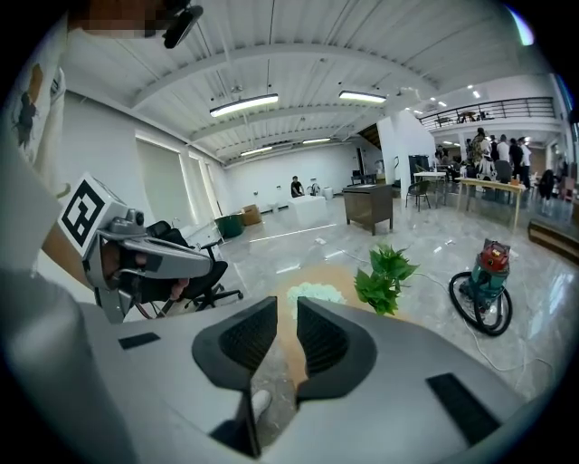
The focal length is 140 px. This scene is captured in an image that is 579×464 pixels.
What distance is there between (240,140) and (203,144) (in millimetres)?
1205

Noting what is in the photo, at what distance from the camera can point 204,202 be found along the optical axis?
11.495 feet

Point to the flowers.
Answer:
(315,293)

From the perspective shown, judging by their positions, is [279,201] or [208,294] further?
[279,201]

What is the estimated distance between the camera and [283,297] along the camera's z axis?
721mm

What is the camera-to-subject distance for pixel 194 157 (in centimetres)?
317.2

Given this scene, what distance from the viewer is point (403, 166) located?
9.907 feet

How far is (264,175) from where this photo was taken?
549.6cm

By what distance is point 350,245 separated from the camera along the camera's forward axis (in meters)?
1.928

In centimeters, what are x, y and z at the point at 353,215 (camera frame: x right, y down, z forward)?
(122.0, -28.0, 241.9)

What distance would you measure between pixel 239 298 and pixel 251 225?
139.93 inches

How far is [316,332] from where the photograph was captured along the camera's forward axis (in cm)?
7.5

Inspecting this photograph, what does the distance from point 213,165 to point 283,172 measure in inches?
109.14

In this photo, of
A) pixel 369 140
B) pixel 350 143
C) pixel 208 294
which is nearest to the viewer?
pixel 208 294

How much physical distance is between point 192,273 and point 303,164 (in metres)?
6.110

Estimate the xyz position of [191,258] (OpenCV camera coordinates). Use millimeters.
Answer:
(-112, 33, 137)

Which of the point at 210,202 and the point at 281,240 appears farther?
the point at 210,202

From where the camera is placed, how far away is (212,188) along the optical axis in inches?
157.17
